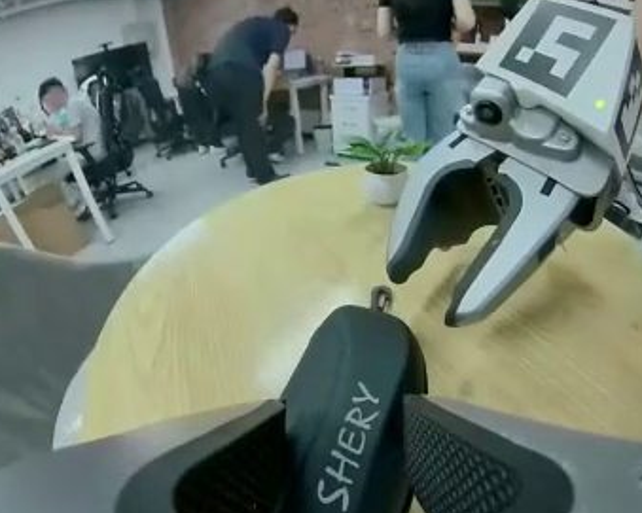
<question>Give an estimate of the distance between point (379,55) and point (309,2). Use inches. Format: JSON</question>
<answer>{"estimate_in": 43.6}</answer>
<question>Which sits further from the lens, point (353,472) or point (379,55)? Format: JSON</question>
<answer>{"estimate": "point (379,55)"}</answer>
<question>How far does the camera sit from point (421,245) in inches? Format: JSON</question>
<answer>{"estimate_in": 7.3}</answer>
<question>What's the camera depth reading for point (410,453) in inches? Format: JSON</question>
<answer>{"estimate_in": 4.1}</answer>
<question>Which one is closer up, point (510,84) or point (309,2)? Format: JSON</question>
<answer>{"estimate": "point (510,84)"}</answer>
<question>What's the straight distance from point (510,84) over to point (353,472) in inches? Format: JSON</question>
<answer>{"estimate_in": 8.0}</answer>
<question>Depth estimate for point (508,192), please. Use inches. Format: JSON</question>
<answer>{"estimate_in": 5.7}</answer>
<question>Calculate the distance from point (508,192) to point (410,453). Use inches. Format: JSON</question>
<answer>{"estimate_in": 5.8}</answer>
